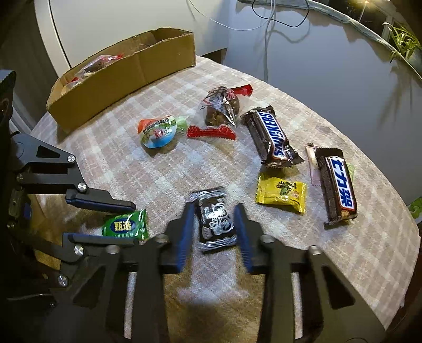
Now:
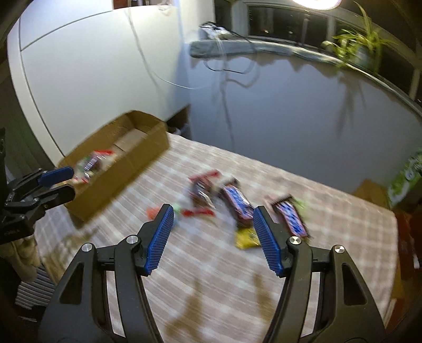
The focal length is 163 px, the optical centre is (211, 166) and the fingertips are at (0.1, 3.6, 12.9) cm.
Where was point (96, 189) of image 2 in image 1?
[90, 93]
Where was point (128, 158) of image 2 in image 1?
[139, 61]
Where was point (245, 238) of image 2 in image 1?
[271, 188]
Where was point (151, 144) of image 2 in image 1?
[172, 53]
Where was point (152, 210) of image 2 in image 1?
[147, 122]
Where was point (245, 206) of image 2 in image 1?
[280, 143]
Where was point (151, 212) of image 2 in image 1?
[145, 124]
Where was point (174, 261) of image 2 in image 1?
[152, 195]
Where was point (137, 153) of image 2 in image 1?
[151, 58]
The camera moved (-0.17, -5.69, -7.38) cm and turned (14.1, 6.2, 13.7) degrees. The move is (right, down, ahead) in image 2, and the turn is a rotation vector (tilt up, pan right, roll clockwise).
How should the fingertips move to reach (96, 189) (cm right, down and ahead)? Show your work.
In image 1: (90, 93)
Lens distortion: too large to triangulate
Depth by eye ≈ 22.1 cm
Right of the camera ≈ -19.4 cm
Down from the camera ≈ 3.8 cm
Offset = (right, down, depth) − fingertips = (-19.4, 3.8, 22.1) − (0.1, 3.6, 12.9) = (-19.5, 0.2, 9.2) cm
Between the fingers? no
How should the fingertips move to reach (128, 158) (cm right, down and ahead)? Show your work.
In image 1: (139, 61)
Lens distortion: too large to triangulate
Depth by eye ≈ 25.9 cm
Right of the camera ≈ -14.6 cm
Down from the camera ≈ -1.5 cm
Offset = (right, down, depth) − fingertips = (-14.6, -1.5, 25.9) − (0.1, 3.6, 12.9) = (-14.7, -5.1, 13.0) cm
Between the fingers? no
